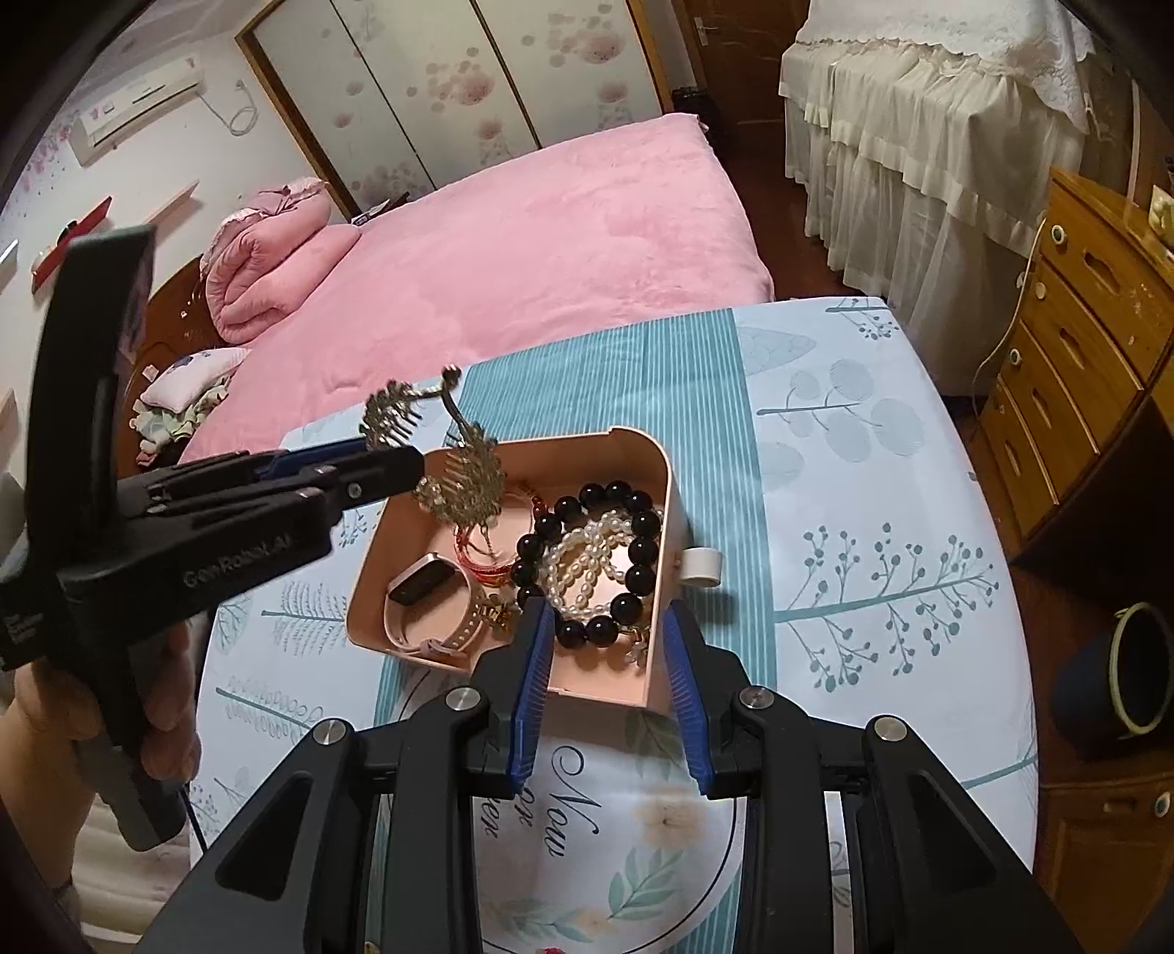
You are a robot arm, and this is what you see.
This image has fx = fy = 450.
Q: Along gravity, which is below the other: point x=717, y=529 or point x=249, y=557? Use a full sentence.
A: Of point x=717, y=529 and point x=249, y=557, point x=717, y=529 is lower.
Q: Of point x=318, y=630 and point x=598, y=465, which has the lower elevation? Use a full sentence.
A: Of point x=318, y=630 and point x=598, y=465, point x=318, y=630 is lower.
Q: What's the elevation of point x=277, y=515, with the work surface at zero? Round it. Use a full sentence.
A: Measured up from the work surface, point x=277, y=515 is at 6 inches.
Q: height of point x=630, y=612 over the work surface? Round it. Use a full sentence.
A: Relative to the work surface, the height of point x=630, y=612 is 1 inch.
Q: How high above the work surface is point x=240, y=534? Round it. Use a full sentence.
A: Relative to the work surface, the height of point x=240, y=534 is 7 inches.
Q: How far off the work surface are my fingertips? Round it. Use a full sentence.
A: The tool tip's height over the work surface is 4 inches.
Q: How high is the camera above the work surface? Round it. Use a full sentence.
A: The lens's height over the work surface is 8 inches.
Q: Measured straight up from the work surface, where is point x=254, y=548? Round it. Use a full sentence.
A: Relative to the work surface, the height of point x=254, y=548 is 7 inches.
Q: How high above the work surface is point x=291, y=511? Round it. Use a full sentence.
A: Point x=291, y=511 is 6 inches above the work surface.
